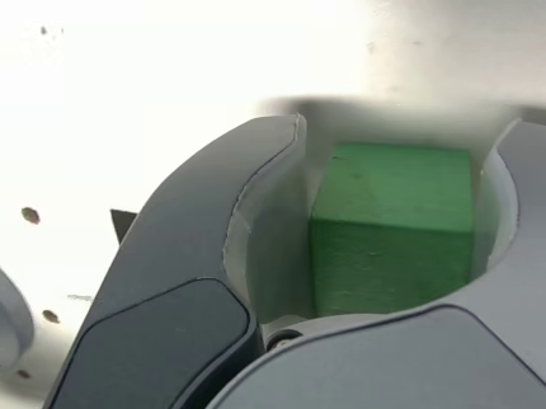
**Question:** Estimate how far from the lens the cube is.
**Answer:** 117 mm

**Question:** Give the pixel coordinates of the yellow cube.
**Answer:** Not found

